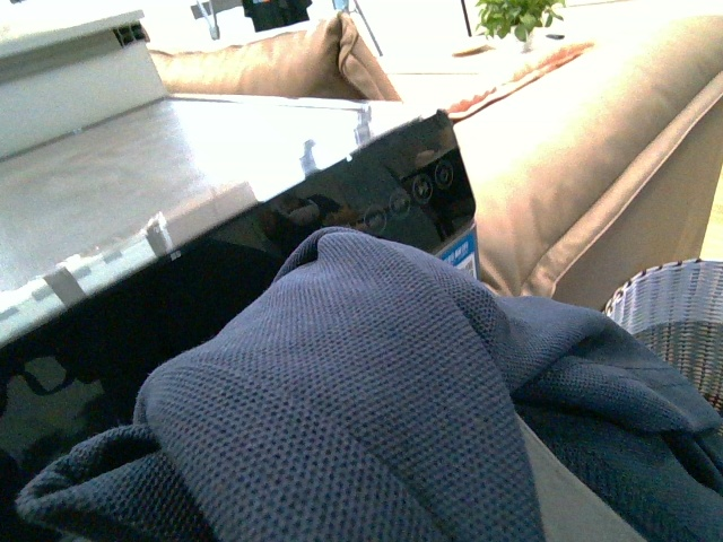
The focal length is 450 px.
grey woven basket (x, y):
679,309
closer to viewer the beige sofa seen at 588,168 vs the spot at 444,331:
The spot at 444,331.
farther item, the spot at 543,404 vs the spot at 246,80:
The spot at 246,80.
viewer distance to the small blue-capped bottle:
Small blue-capped bottle not visible.
